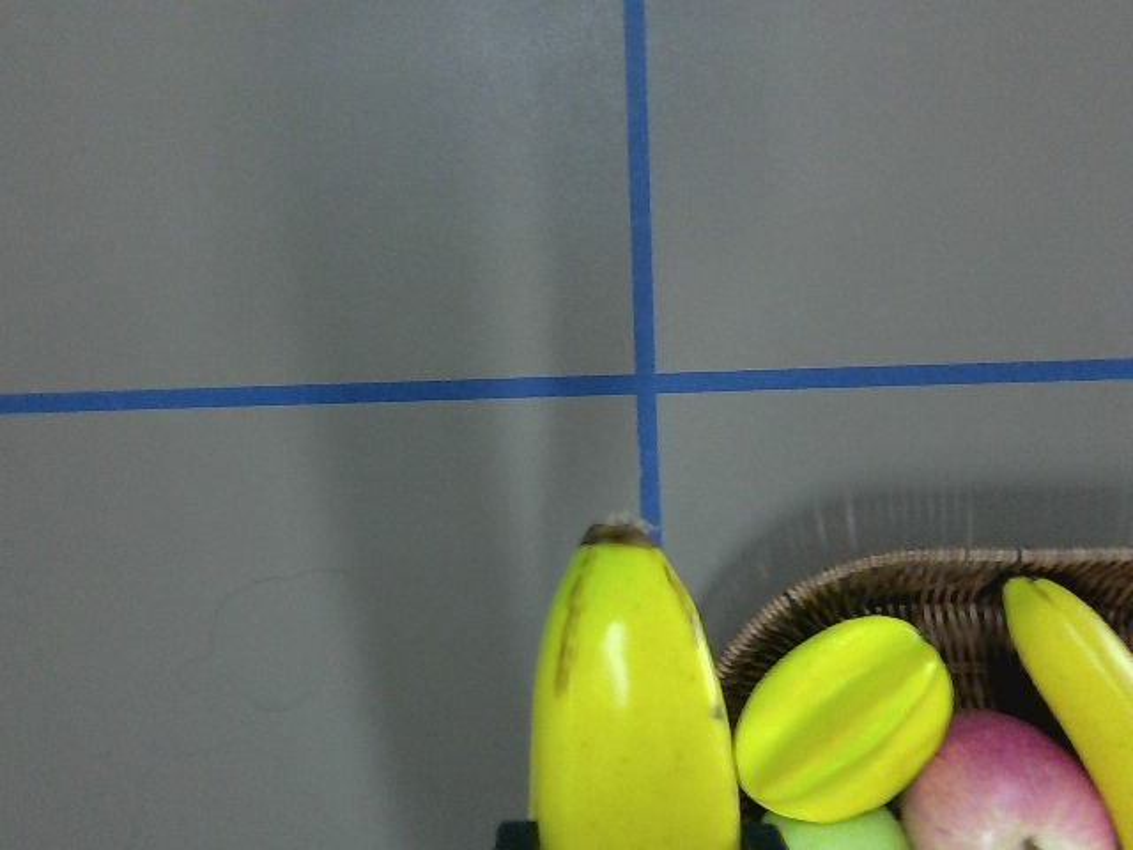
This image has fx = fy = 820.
Prompt: In the picture, if the ribbed yellow fruit @ [843, 721] slid a little to the left, would the sideways gap between the ribbed yellow fruit @ [843, 721] and the glossy banana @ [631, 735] widen?
(1) no
(2) yes
Response: (1) no

Prompt: If the rule is 'grab the glossy banana unless it is farther from the camera than the ribbed yellow fruit @ [843, 721]', should the glossy banana be grabbed?
(1) yes
(2) no
Response: (1) yes

Prompt: Would nudging the camera leftward bring the basket @ [939, 588] closer to the middle of the view?
(1) no
(2) yes
Response: (1) no

Prompt: Switching this landscape shot to portrait by rotating it 90 degrees to the right, is the glossy banana below or above the ribbed yellow fruit @ [843, 721]?
(1) above
(2) below
Response: (1) above

Prompt: Suppose the image is mirrored across its horizontal midline. Is the basket @ [939, 588] then left or right of centre?
(1) left
(2) right
Response: (2) right

